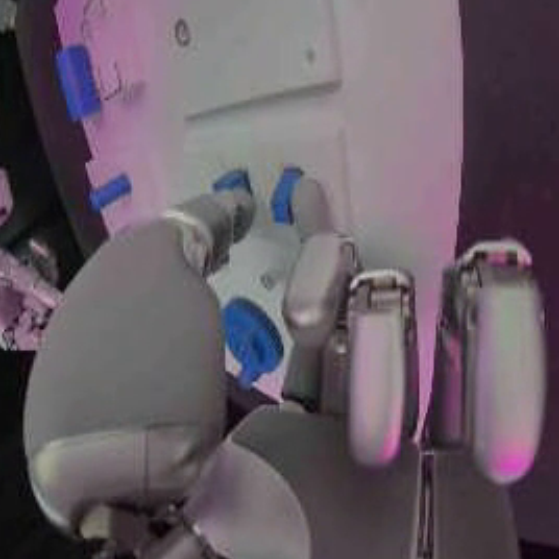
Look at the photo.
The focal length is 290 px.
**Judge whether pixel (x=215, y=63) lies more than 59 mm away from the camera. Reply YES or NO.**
YES.

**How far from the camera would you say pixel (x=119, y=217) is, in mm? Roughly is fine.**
293

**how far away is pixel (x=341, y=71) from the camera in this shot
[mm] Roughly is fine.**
104

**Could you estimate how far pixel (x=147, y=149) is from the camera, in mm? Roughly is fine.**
206

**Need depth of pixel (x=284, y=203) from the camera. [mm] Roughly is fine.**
125

